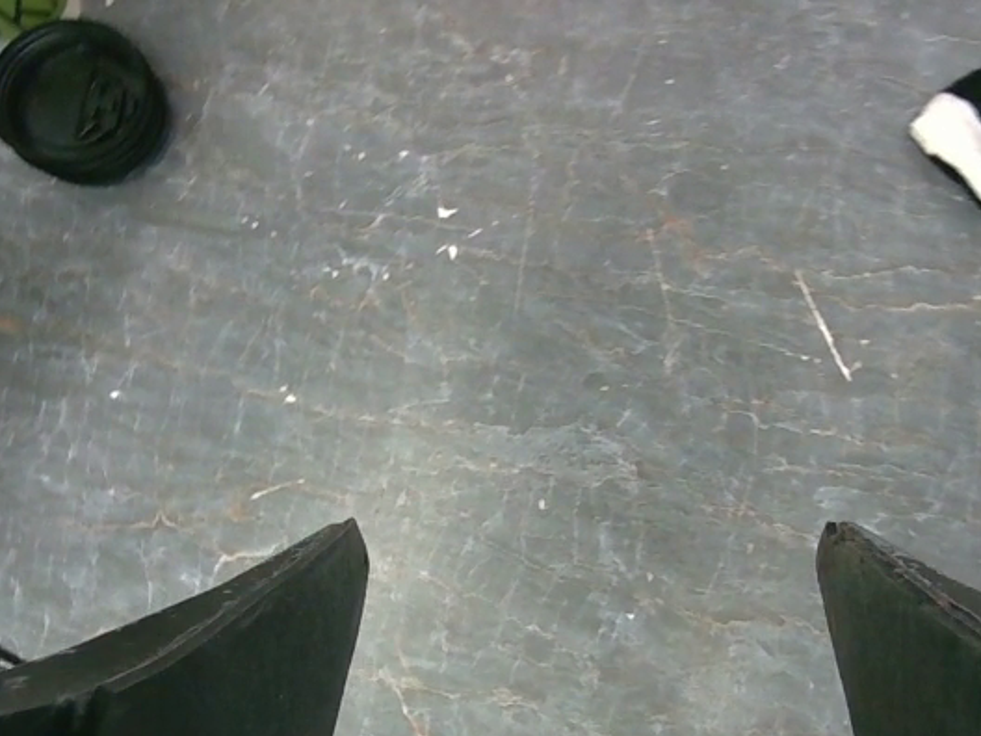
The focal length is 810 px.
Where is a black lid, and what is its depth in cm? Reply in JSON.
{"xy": [73, 92], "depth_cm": 47.4}
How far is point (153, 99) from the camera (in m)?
0.472
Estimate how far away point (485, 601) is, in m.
0.453
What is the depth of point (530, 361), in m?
0.466
